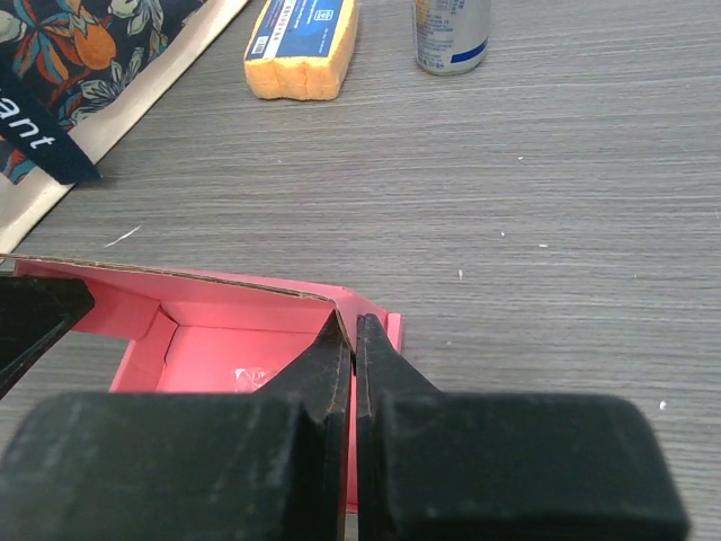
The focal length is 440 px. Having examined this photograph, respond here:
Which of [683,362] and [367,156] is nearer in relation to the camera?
[683,362]

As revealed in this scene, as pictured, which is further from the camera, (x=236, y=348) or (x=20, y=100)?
(x=20, y=100)

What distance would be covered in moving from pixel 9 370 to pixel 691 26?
42.8 cm

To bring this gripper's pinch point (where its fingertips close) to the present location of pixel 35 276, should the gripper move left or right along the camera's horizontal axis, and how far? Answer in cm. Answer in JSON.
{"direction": "left", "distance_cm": 11.1}

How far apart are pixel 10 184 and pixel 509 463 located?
357 mm

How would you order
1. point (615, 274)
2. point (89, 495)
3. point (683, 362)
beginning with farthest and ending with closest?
point (615, 274) > point (683, 362) > point (89, 495)

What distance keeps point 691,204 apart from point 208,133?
12.14 inches

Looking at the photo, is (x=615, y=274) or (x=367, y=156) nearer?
(x=615, y=274)

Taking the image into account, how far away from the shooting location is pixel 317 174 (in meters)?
0.285

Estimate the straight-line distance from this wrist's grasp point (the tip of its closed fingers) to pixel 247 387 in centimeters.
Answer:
8.8

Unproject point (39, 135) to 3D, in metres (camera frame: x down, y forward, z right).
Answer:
(-0.083, 0.269, -0.199)

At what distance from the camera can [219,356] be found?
215mm

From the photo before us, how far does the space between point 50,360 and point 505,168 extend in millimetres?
283

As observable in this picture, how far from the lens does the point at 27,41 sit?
255mm

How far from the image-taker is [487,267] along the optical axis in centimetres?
23.1

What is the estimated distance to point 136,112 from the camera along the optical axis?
343 mm

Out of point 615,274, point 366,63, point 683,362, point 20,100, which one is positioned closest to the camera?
point 683,362

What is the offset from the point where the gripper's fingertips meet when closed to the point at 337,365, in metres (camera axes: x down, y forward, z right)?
(0.003, -0.053, -0.003)

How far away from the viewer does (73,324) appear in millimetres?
163

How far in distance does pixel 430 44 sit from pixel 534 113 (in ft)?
0.275

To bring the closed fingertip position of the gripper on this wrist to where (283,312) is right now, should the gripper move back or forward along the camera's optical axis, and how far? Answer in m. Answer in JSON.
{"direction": "forward", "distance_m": 0.064}

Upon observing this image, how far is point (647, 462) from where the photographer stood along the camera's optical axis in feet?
0.104

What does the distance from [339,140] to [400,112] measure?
47mm

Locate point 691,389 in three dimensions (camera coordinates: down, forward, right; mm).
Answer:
(51, 186, 140)

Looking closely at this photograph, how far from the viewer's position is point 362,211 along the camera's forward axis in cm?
26.3

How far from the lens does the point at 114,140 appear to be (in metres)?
0.332

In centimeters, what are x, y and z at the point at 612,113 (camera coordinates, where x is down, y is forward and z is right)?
(-9.8, 27.4, 15.7)
